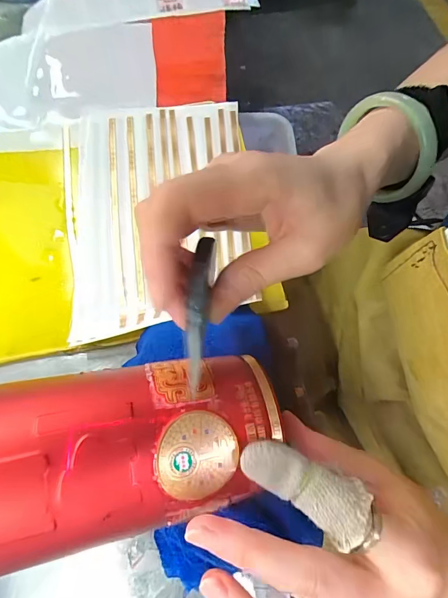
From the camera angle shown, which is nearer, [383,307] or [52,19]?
[383,307]

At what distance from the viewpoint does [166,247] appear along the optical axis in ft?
0.455

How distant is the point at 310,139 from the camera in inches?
47.81

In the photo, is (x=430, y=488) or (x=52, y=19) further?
(x=52, y=19)

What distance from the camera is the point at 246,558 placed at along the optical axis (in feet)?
0.490

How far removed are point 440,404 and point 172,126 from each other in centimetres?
33.7

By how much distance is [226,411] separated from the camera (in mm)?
176

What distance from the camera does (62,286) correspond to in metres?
0.312

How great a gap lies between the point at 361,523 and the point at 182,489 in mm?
78

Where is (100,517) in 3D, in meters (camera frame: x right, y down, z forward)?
(-0.053, 0.094, 0.155)

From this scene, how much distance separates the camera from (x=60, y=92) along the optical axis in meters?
0.421

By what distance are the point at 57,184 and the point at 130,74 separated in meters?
0.204

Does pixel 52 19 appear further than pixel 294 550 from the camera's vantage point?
Yes

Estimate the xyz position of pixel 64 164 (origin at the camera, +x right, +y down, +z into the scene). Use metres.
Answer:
(-0.159, -0.135, 0.349)

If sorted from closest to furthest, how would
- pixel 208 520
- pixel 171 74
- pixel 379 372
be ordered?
pixel 208 520 → pixel 379 372 → pixel 171 74

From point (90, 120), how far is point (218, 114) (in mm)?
133

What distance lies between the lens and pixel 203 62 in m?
0.408

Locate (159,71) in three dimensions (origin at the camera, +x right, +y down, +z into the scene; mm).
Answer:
(-73, -257, 395)

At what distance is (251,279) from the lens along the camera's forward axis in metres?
0.175

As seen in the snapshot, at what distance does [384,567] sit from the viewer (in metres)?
0.159

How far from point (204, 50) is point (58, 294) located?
0.333m

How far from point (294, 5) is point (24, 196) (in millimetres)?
2011

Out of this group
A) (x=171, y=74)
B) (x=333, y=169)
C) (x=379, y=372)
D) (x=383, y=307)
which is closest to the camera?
(x=333, y=169)
